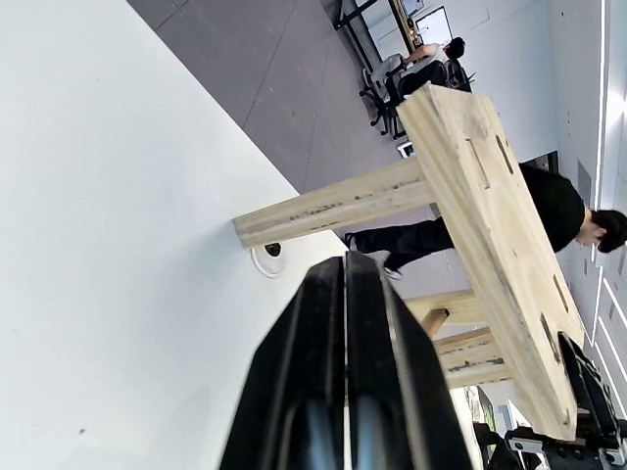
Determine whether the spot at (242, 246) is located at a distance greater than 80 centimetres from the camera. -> No.
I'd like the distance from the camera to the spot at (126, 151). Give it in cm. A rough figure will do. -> 27 centimetres.
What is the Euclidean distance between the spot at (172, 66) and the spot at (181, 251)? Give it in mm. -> 220 millimetres.
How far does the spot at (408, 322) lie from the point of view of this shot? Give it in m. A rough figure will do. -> 0.06 metres.
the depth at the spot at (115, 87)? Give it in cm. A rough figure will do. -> 27 centimetres.
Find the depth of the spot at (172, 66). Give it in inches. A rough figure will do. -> 13 inches.
